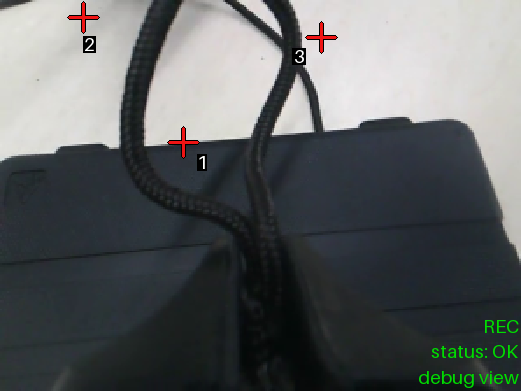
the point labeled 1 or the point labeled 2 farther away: The point labeled 2
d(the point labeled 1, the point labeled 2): 15.0 cm
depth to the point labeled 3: 33.0 cm
